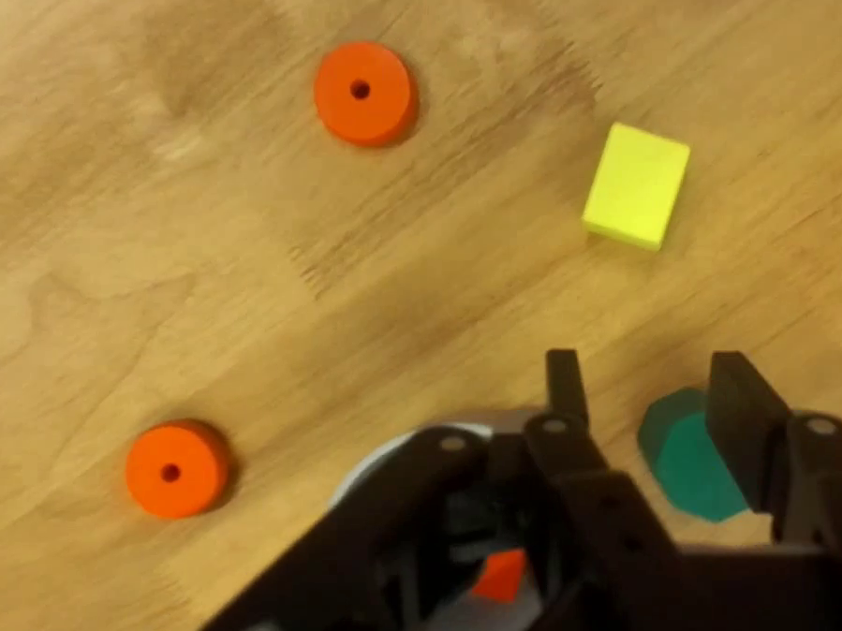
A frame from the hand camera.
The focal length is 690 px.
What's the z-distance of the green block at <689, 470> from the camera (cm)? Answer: 22.7
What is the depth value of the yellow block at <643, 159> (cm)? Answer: 23.2
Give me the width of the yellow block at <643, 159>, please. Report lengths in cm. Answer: 2.8
